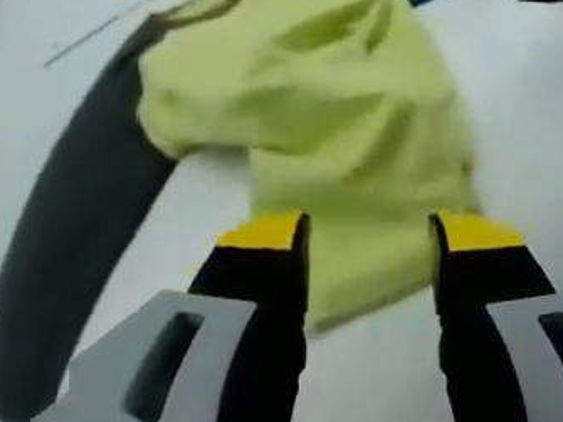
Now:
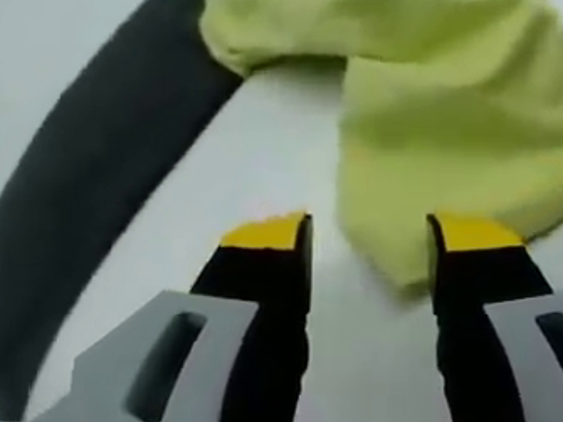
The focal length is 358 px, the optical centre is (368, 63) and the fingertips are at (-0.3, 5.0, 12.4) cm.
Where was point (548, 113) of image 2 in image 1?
[416, 189]
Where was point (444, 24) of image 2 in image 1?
[334, 108]
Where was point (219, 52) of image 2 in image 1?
[155, 138]
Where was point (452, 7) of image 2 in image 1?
[338, 95]
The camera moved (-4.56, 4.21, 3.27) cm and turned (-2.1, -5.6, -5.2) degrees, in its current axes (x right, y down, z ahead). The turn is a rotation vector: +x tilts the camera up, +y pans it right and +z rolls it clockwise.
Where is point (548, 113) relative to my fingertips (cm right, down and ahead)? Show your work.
Same point in image 1: (416, 189)
Lens distortion: too large to triangulate
Depth by eye ≈ 15.2 cm
Right of the camera ≈ 8.5 cm
Down from the camera ≈ 2.3 cm
Offset = (right, down, depth) − fingertips = (8.5, 2.3, 15.2) − (-0.3, 5.0, 12.4) = (8.8, -2.7, 2.8) cm
Would closing now pinch that exact spot? no
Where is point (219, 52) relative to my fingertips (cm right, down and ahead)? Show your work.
Same point in image 1: (155, 138)
Lens distortion: too large to triangulate
Depth by eye ≈ 21.5 cm
Right of the camera ≈ -9.6 cm
Down from the camera ≈ -0.7 cm
Offset = (right, down, depth) − fingertips = (-9.6, -0.7, 21.5) − (-0.3, 5.0, 12.4) = (-9.3, -5.7, 9.1) cm
Would closing now pinch that exact spot? no
